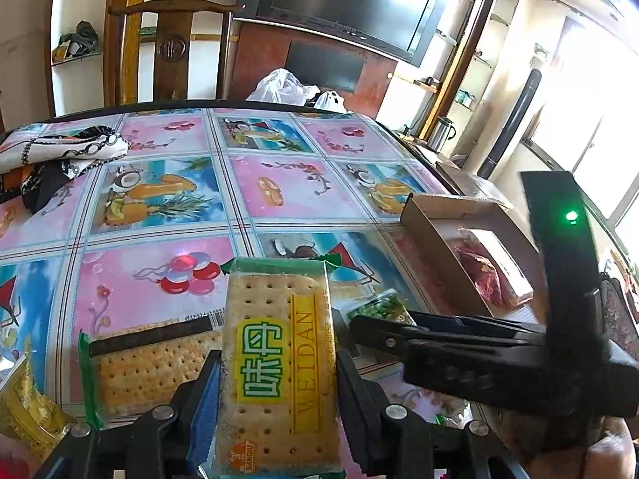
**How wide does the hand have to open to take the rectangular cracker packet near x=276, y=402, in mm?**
44mm

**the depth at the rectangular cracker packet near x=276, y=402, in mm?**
I'd estimate 100mm.

